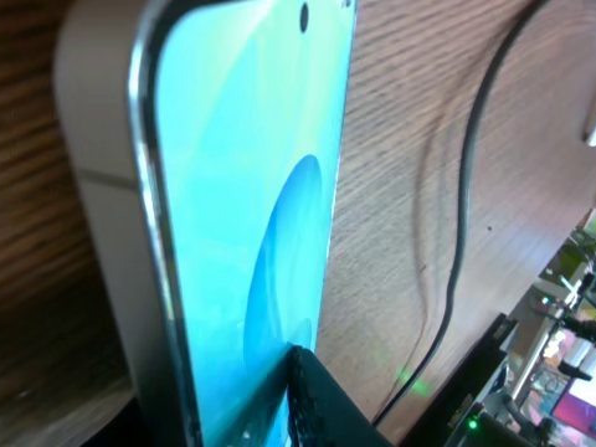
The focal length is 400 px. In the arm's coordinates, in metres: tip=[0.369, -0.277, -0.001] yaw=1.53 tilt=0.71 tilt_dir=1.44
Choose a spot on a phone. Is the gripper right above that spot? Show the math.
Phone: at (201, 82)
Going straight down, the gripper lands at: (210, 335)
Error right in the picture ≈ -0.014 m
Error up in the picture ≈ 0.066 m
Picture right, in the arm's axes = (cos(yaw), sin(yaw)) = (cos(1.53), sin(1.53)) = (0.041, 0.999)
Picture up, in the arm's axes = (-sin(yaw), cos(yaw)) = (-0.999, 0.041)
Move = error right × picture right + error up × picture up = -0.014 × (0.041, 0.999) + 0.066 × (-0.999, 0.041) = (-0.067, -0.011) m
Goal = tip + move = (0.369, -0.277) + (-0.067, -0.011) = (0.302, -0.288) m
Distance to move = √((-0.067)² + (-0.011)²) = 0.068 m
Lined up (within 0.02 m)? 0.068 ≥ 0.02, so no
